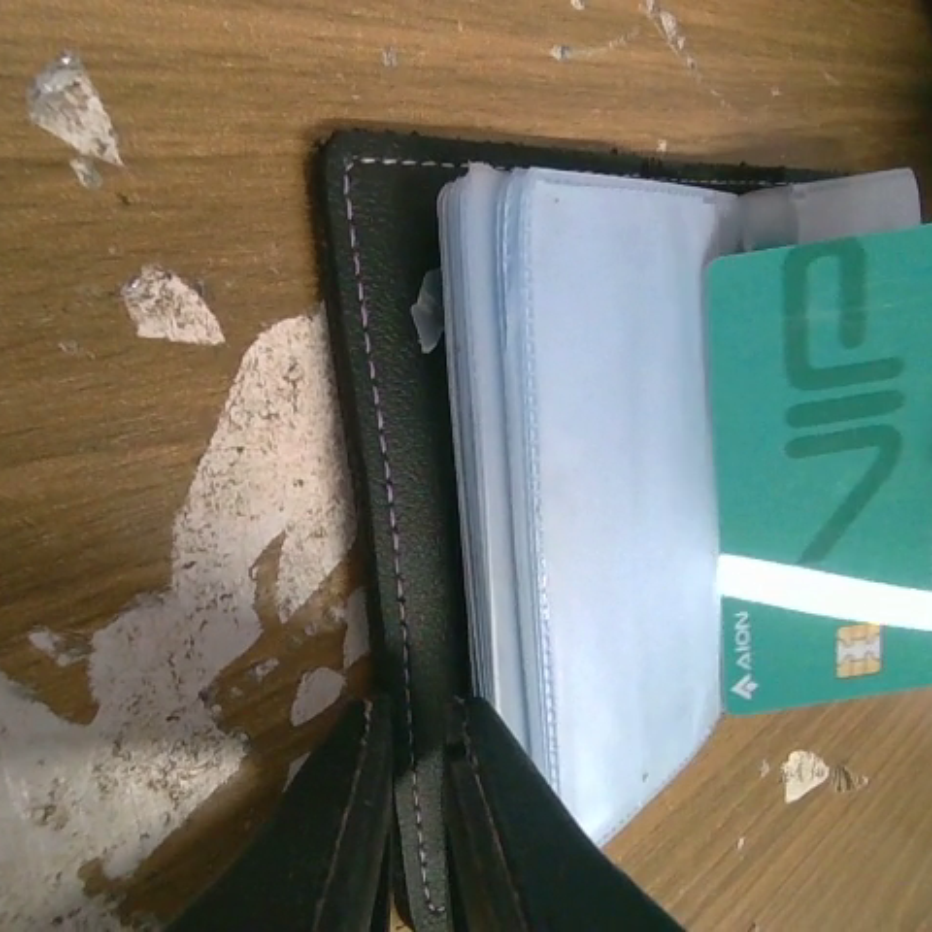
If the gripper closed right now aiming at the teal credit card at 861,354, on which side of the gripper, from the camera's view, would the teal credit card at 861,354 be left behind, left or right? Right
With respect to the teal credit card at 861,354, does a leftward slide of the gripper in the camera image move it away from it or toward it? Away from it
